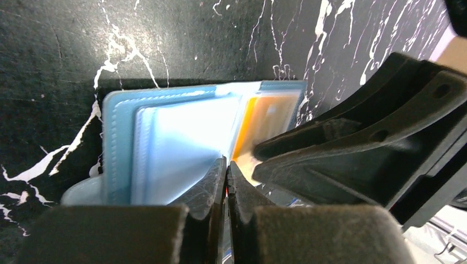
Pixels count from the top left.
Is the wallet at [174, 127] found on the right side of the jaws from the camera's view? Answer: nope
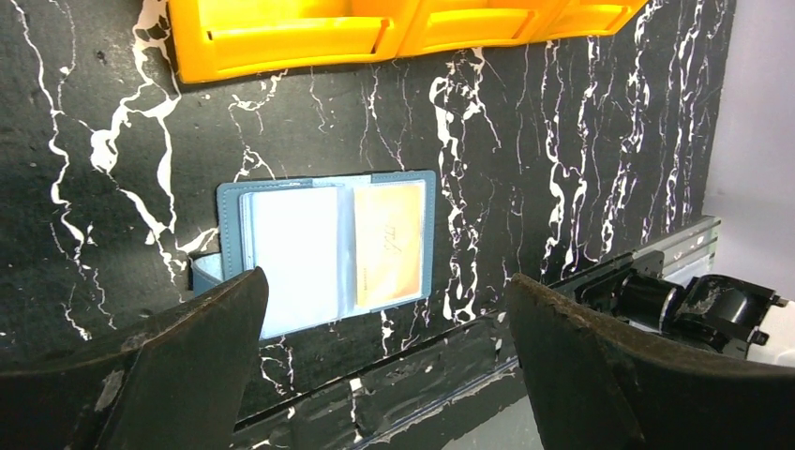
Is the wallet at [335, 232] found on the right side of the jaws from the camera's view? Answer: nope
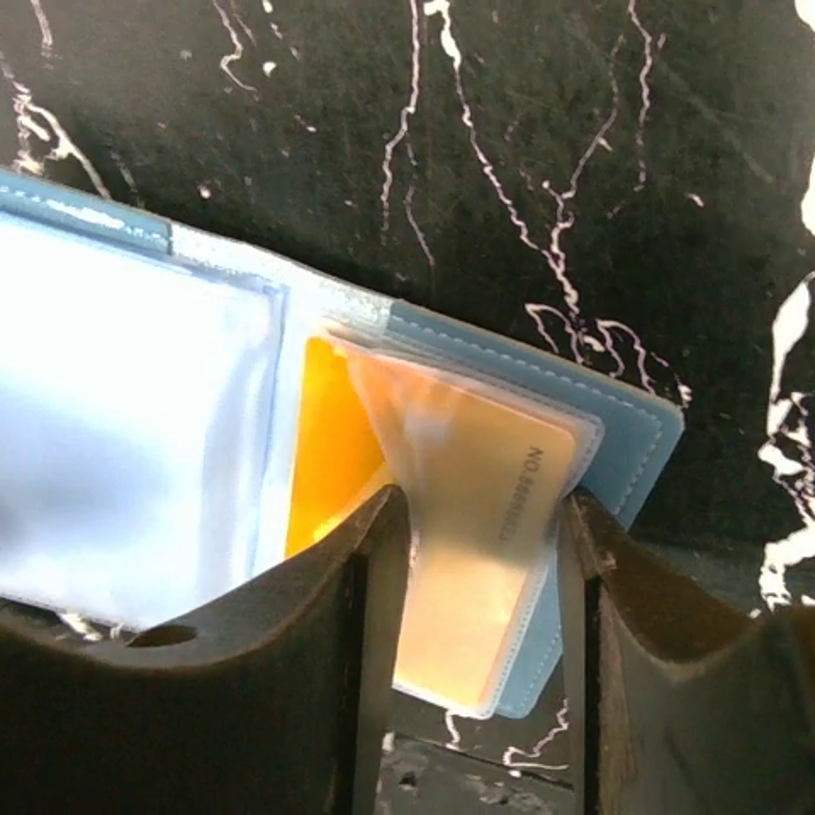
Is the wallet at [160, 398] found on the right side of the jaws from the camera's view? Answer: nope
